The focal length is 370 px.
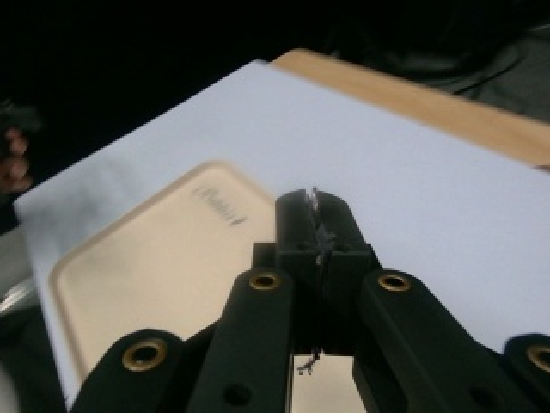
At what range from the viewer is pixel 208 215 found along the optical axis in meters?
0.463

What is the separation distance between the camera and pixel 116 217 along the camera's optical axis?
507 mm

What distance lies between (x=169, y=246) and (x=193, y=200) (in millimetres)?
76

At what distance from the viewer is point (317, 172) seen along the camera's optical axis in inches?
18.58

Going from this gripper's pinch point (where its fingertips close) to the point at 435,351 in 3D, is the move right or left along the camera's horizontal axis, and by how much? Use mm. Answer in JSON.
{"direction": "right", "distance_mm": 17}

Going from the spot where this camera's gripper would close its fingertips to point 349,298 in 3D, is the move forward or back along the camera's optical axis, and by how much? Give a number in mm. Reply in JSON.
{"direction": "back", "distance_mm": 31}

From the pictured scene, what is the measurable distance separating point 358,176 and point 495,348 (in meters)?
0.229

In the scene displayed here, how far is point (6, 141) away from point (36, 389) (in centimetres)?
27.6

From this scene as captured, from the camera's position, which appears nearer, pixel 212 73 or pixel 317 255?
pixel 317 255

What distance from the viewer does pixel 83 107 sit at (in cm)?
100.0

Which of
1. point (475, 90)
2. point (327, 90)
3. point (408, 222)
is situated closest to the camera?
point (408, 222)

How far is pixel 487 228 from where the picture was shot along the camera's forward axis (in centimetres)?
36.0

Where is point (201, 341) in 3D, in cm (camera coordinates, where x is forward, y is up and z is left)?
(6.7, -2.4, 1.3)

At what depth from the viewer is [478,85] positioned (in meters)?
1.547

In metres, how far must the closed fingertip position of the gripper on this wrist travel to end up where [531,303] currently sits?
0.285

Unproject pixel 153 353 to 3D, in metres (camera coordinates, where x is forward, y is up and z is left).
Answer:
(0.060, -0.024, 0.020)

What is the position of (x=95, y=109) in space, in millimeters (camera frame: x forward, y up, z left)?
(1020, 268, 495)

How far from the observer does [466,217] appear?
0.372 metres

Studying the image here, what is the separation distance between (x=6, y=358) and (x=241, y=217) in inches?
12.24

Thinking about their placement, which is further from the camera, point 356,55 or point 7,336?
point 356,55

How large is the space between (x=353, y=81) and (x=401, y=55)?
1.099 m

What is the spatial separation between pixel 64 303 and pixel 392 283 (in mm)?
443

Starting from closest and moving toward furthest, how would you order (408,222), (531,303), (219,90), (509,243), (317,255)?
1. (317,255)
2. (531,303)
3. (509,243)
4. (408,222)
5. (219,90)

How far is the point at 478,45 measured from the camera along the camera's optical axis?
4.980ft

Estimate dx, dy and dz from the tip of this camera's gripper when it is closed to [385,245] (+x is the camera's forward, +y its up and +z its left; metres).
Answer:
(0.261, -0.032, -0.103)

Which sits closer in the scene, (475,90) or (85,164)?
(85,164)

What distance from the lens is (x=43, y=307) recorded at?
0.427 meters
